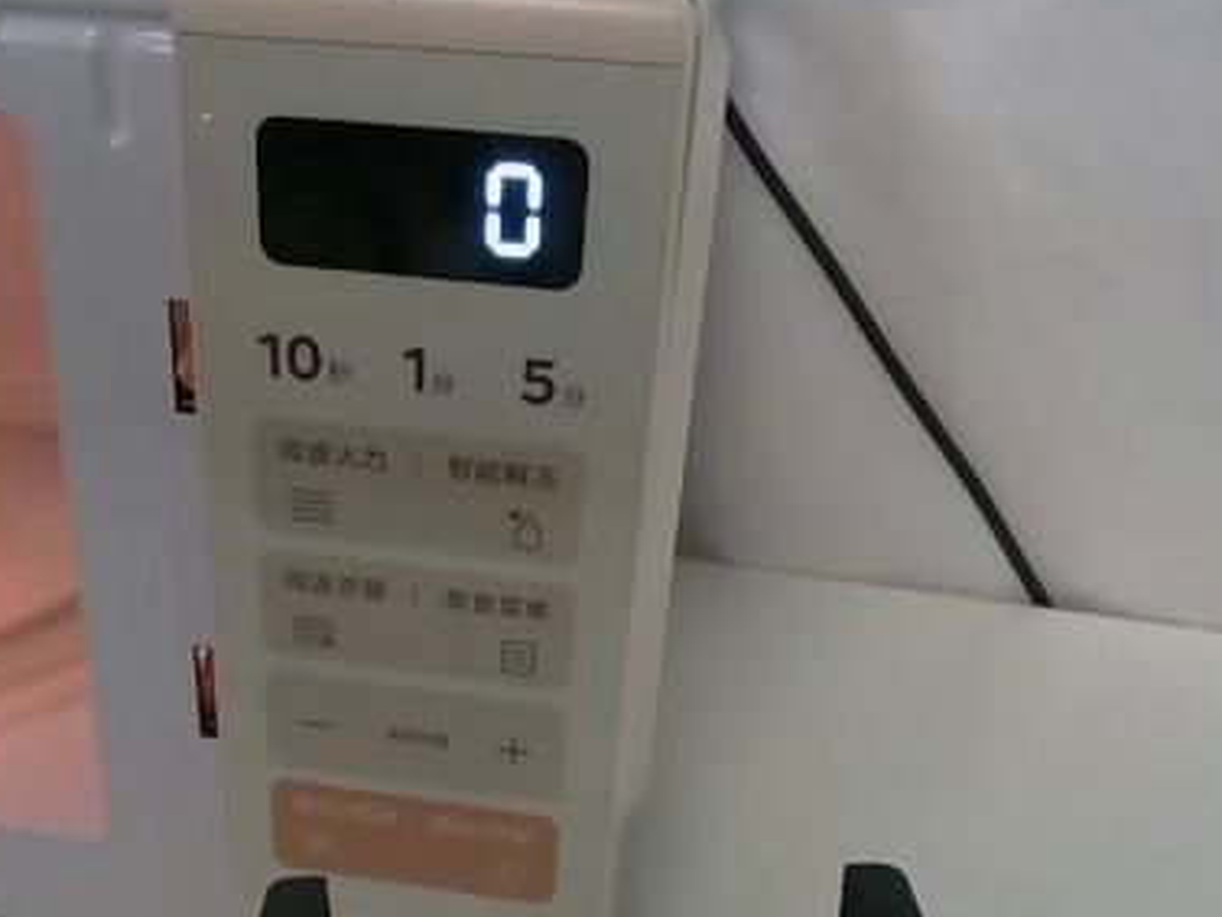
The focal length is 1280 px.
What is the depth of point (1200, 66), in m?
0.427
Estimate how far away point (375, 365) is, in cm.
22.0
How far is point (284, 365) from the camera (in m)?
0.223
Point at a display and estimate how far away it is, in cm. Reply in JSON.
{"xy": [355, 199], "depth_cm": 20.8}
